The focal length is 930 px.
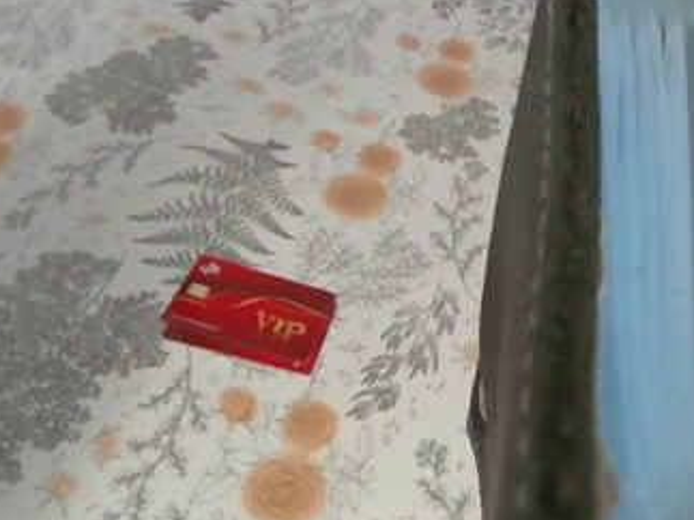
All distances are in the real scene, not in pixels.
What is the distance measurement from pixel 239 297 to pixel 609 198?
0.48 m

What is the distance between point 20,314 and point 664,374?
0.50m

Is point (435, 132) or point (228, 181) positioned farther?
point (435, 132)

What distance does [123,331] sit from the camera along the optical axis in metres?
0.52

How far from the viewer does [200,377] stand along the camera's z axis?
50.3 cm

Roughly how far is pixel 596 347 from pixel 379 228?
1.714 ft

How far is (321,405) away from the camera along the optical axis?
495 millimetres

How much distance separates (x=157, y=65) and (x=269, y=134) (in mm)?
109

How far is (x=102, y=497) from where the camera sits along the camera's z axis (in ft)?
1.49

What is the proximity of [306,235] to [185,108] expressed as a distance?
0.14 m

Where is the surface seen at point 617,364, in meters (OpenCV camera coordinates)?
(0.019, 0.007, 0.064)

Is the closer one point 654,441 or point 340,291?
point 654,441

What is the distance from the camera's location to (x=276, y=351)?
0.52 meters

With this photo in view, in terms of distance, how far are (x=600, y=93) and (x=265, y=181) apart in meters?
0.54

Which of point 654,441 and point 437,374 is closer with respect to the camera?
point 654,441

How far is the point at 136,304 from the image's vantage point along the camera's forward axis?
0.53 m

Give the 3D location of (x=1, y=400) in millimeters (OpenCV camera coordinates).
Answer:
(-174, 71, 487)

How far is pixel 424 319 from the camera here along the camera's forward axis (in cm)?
53.9

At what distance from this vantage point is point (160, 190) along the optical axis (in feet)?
1.96

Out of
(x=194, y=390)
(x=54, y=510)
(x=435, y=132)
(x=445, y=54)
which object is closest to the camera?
(x=54, y=510)

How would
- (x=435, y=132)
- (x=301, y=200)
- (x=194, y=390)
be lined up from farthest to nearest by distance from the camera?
(x=435, y=132) → (x=301, y=200) → (x=194, y=390)

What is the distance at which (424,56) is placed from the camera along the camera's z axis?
715 mm

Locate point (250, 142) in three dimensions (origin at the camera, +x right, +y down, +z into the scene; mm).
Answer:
(-63, -78, 633)
